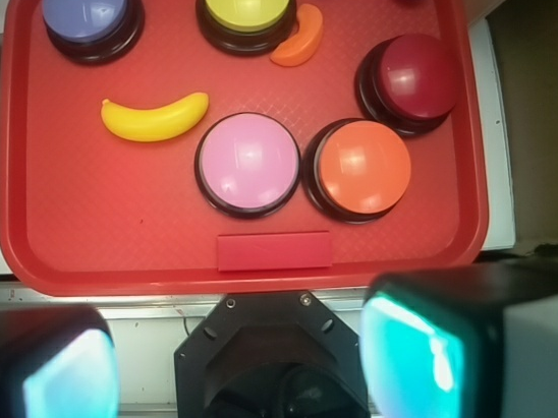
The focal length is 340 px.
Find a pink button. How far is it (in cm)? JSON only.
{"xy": [247, 163], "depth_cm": 25.0}
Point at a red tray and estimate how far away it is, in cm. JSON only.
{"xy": [88, 232], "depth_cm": 27.7}
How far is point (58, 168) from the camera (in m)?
0.279
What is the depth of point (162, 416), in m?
0.269
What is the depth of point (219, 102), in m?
0.284
